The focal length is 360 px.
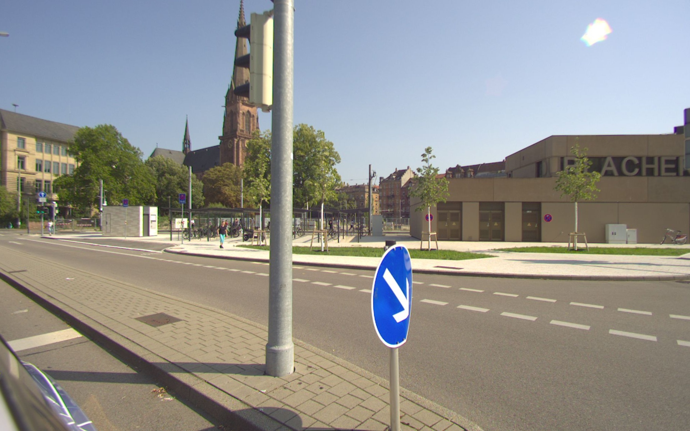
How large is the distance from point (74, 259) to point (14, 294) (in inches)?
307

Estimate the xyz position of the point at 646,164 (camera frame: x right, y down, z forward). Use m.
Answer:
(21.43, -3.38, 25.04)

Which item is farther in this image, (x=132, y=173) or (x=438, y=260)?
(x=132, y=173)

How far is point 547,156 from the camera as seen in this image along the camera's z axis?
26.2 metres

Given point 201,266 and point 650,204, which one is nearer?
point 201,266

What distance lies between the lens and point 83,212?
78.5 meters

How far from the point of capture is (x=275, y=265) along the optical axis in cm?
1222

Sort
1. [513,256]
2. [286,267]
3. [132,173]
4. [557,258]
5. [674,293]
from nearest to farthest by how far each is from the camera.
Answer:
1. [674,293]
2. [286,267]
3. [557,258]
4. [513,256]
5. [132,173]

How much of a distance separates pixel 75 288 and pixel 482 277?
9.52m

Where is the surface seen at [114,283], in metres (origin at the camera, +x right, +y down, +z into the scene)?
(-4.62, 1.38, 7.36)

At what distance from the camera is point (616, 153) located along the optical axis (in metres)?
25.3

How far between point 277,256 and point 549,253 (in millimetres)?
13270

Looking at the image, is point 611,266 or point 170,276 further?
point 611,266

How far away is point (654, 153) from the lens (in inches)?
984

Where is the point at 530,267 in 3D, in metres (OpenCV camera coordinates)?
(6.31, 1.70, 11.83)

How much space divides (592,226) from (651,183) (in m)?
4.82

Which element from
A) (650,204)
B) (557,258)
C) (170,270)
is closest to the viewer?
(170,270)

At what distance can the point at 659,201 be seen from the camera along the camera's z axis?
25.0 m

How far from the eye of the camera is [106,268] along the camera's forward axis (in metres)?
11.1

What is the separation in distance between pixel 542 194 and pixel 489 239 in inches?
186

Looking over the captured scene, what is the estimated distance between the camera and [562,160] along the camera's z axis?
2564cm

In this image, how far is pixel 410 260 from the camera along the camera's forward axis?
13892 mm

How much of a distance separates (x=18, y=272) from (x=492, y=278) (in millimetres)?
12605
